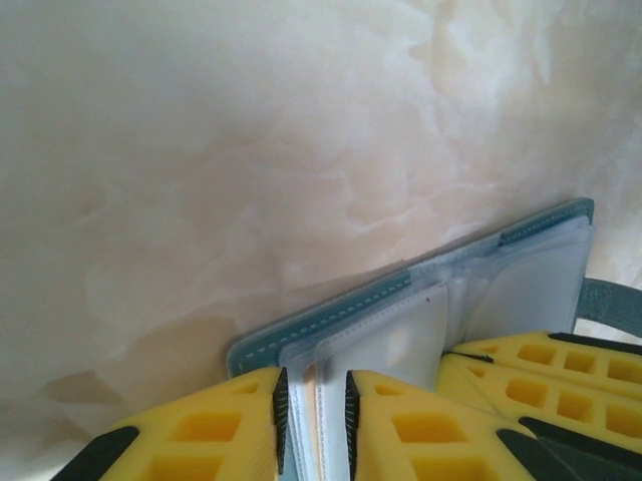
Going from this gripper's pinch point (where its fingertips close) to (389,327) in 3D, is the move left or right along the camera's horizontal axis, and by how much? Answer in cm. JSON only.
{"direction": "right", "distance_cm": 2.1}

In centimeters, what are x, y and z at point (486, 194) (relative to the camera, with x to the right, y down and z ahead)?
(5.7, -1.6, 13.1)

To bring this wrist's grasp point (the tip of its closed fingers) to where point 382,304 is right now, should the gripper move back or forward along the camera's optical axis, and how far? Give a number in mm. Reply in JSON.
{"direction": "forward", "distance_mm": 19}

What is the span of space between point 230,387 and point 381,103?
0.074 meters

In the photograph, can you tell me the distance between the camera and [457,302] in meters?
0.129

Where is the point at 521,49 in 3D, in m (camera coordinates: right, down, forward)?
(0.063, -0.059, 0.119)

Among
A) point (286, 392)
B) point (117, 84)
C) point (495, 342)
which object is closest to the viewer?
point (117, 84)

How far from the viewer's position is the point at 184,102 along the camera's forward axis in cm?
7.4

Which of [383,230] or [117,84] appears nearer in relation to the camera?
[117,84]

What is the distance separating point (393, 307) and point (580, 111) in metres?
0.107

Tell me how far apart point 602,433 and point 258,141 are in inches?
4.22

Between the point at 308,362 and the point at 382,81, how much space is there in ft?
0.238

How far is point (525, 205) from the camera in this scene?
145 millimetres

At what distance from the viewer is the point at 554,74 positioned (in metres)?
0.131

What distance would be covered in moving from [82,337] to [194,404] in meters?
0.026

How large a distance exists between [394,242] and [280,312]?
0.128 feet

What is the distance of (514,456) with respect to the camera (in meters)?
0.056

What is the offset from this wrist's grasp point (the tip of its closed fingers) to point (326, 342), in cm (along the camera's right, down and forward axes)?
(0.2, -0.9, 1.0)

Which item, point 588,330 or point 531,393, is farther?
point 588,330

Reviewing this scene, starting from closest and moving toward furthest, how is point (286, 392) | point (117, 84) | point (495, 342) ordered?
point (117, 84) < point (286, 392) < point (495, 342)

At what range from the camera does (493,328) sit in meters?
0.143

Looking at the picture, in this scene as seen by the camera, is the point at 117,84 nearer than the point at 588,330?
Yes

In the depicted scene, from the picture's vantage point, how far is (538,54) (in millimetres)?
124

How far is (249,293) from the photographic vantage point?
94 millimetres

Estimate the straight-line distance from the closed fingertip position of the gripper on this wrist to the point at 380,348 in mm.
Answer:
27

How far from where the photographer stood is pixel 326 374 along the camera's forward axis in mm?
105

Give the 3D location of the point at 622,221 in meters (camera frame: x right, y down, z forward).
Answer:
(0.155, -0.011, 0.196)
